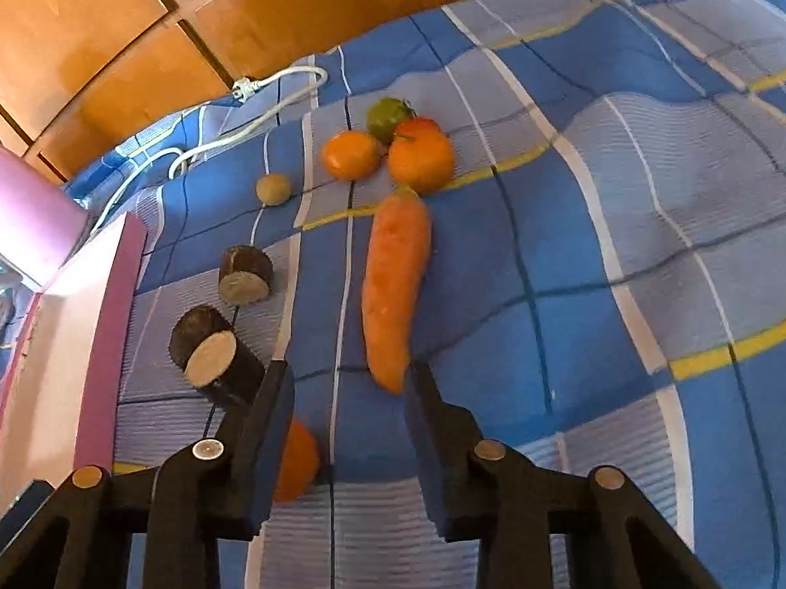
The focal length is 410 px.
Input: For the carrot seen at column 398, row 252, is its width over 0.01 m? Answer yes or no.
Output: yes
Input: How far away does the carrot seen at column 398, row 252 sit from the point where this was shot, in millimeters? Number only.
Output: 185
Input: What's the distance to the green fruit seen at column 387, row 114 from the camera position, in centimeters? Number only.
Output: 27
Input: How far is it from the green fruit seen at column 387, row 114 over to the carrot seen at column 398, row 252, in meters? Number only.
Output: 0.13
